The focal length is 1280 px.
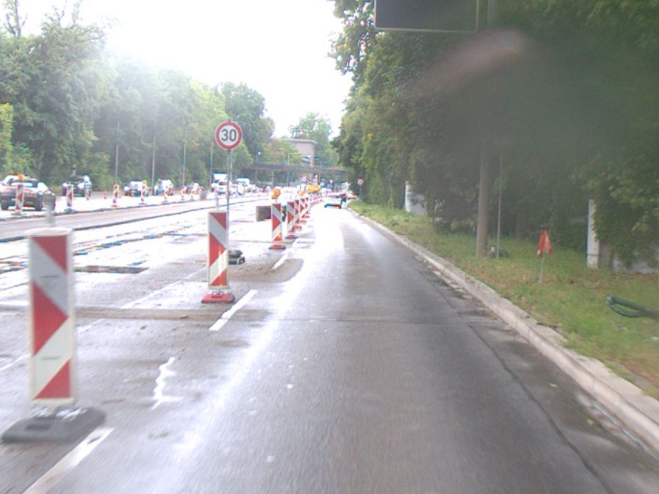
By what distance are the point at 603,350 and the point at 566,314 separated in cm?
279

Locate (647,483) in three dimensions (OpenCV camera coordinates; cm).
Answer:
(174, 123, 695)

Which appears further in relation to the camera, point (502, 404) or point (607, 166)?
point (607, 166)

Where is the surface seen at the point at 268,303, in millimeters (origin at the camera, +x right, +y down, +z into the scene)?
(-864, 762, 18201)

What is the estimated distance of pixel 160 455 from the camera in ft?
25.2

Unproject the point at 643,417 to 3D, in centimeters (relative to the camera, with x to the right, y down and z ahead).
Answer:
(211, 109, 851)

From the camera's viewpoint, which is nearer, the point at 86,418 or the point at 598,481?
the point at 598,481

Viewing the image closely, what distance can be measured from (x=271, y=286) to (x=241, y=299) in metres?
2.67

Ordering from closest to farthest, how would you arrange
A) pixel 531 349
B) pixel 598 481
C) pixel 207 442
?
pixel 598 481 → pixel 207 442 → pixel 531 349

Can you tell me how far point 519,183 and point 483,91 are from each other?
615 cm

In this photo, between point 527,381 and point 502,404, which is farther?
point 527,381

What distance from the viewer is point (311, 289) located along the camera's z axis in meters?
20.5

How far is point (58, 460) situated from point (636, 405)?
389 cm

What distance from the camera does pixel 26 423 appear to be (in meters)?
8.20

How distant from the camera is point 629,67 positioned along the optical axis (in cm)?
2156

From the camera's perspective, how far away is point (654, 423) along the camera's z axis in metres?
8.26

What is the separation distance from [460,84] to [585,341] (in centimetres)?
2439

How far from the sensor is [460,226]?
42.2m

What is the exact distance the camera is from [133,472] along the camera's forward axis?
709 centimetres

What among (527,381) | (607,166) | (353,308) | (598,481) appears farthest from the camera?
(607,166)

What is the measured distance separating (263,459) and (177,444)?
65cm

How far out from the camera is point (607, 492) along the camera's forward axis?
658 centimetres

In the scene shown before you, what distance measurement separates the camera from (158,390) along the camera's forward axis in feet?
33.2
